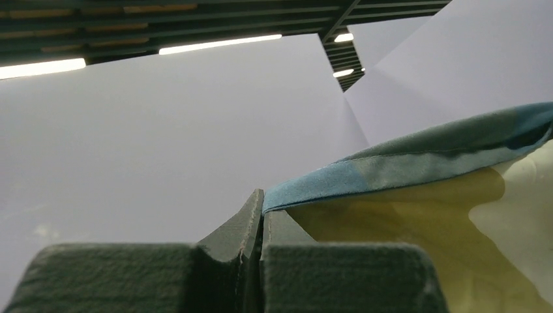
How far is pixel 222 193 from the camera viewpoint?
29.21 inches

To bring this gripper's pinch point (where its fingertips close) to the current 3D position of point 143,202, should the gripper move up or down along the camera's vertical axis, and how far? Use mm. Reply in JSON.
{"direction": "down", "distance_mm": 86}

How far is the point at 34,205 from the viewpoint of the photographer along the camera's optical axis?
2.096 feet

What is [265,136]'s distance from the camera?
2.673ft

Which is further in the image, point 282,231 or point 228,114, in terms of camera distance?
point 228,114

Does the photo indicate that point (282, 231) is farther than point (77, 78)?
No

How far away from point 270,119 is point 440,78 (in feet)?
1.488

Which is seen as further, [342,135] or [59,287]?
[342,135]

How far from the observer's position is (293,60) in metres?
0.909

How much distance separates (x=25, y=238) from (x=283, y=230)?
78.9 centimetres

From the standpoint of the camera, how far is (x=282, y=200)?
13.1cm

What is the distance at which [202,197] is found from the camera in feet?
2.385

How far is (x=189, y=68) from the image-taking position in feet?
2.658

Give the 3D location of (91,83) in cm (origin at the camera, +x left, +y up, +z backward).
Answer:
(48.8, 19.9, -72.6)

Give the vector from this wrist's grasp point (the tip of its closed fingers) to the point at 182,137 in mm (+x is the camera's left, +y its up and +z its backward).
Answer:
(251, 79, -605)

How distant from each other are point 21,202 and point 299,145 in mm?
691

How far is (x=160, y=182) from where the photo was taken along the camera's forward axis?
0.711 m

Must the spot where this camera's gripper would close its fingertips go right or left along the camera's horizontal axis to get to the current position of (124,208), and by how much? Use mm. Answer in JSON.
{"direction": "left", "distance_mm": 365}

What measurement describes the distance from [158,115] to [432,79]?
71.6 cm

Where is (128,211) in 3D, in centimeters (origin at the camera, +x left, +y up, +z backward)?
(36.3, -12.5, -67.6)

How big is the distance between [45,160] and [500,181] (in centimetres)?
85.0

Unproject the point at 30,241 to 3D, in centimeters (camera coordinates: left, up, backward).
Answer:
(55.3, -18.2, -61.9)

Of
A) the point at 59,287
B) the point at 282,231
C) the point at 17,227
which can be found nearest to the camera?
the point at 59,287

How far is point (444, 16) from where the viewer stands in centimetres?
66.5

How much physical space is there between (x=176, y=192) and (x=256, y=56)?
475mm

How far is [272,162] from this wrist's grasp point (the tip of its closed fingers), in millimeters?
652

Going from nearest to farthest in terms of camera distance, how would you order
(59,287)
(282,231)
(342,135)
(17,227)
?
(59,287) → (282,231) → (17,227) → (342,135)
